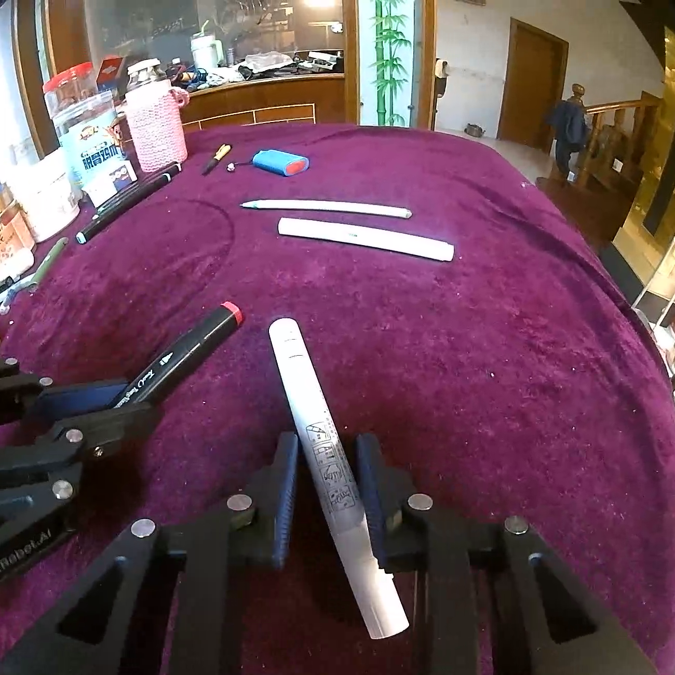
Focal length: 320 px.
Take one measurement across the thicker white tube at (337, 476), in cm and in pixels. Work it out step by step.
Physical size ≈ 1.4 cm
Edge pixels: (314, 485), (350, 471)
Size in the image = √((350 - 314)² + (485 - 471)²) = 39 px
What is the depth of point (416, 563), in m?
0.063
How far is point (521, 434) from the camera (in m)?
0.127
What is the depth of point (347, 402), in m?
0.143
